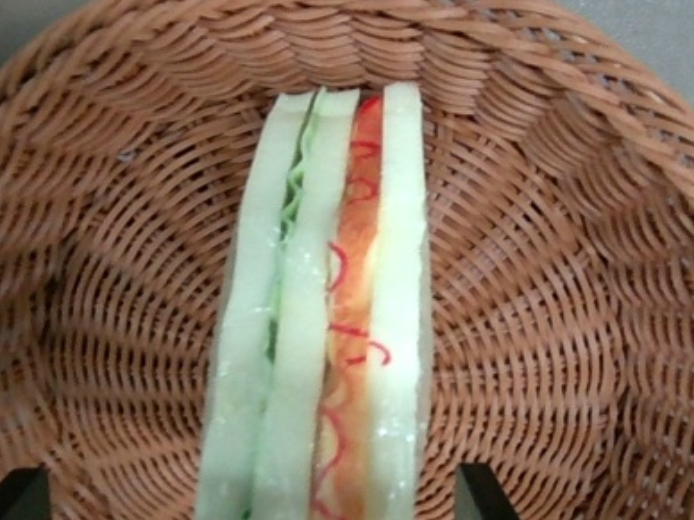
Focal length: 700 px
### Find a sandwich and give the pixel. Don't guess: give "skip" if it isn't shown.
(319, 385)

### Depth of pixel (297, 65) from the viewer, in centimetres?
21.8 cm.

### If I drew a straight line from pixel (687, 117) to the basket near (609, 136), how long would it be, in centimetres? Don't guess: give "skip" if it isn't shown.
2.0 cm.

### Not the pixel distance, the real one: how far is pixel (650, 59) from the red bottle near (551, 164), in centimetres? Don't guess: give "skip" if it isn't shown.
skip

